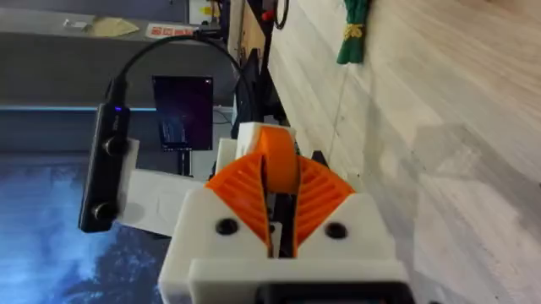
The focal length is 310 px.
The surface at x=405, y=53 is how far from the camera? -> 31.6 cm
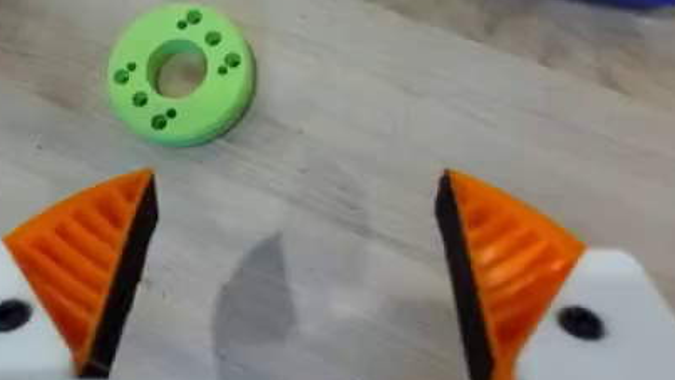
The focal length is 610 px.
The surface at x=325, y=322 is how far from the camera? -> 35.4 cm
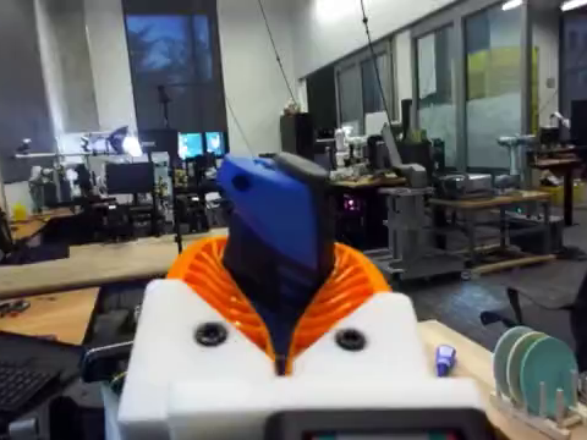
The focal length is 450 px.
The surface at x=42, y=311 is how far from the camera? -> 167.3 cm
